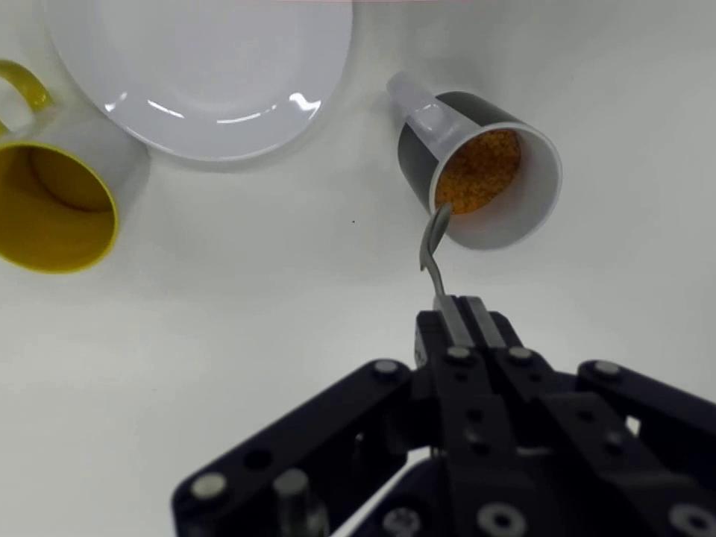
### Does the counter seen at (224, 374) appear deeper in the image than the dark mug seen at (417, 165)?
yes

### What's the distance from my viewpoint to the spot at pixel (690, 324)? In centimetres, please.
Around 56.4 centimetres.

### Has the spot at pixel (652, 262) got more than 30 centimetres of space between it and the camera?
yes

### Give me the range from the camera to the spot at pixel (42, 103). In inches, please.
Roughly 13.5 inches.

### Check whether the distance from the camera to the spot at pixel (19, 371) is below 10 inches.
no

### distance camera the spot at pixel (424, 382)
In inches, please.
4.8 inches.

